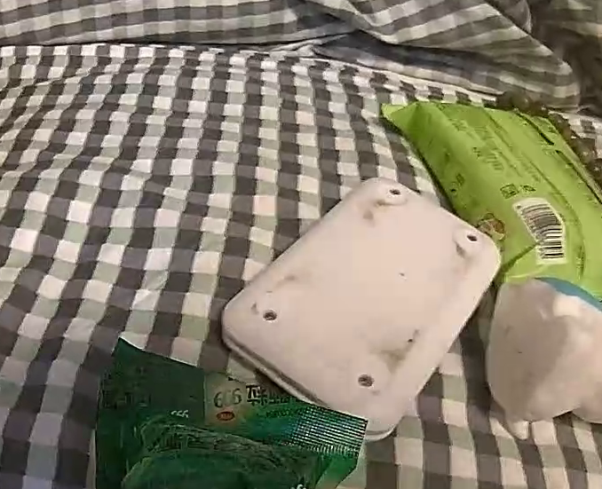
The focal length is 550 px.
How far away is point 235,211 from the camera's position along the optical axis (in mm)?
226

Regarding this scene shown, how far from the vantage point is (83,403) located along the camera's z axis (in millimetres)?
151

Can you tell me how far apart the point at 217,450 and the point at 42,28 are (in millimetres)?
321

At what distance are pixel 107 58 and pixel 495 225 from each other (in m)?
0.25

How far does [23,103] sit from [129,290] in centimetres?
17.2

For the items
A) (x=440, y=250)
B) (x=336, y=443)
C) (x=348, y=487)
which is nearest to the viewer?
(x=336, y=443)

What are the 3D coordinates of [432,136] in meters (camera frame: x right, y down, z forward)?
(0.066, -0.056, 0.266)

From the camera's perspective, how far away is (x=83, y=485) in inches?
5.22

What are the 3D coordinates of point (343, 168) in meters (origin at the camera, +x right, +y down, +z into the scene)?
(0.021, -0.037, 0.261)

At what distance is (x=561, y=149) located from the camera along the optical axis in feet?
0.86

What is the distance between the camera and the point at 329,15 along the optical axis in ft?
1.13

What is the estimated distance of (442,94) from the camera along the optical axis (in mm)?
346

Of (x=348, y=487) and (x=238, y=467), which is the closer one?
(x=238, y=467)

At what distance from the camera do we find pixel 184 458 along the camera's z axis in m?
0.10

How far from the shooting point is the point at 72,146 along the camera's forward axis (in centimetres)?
25.1

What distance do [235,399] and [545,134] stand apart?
9.15 inches

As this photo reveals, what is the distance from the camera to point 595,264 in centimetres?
21.2

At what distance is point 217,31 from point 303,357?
0.845 ft

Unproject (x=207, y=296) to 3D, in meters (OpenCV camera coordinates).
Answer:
(-0.033, 0.018, 0.191)

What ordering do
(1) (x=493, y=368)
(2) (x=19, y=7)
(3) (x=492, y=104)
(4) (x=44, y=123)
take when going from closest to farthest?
(1) (x=493, y=368)
(4) (x=44, y=123)
(2) (x=19, y=7)
(3) (x=492, y=104)

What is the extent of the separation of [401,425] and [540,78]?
0.975 ft

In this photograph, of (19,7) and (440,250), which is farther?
(19,7)

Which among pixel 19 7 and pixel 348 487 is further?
pixel 19 7
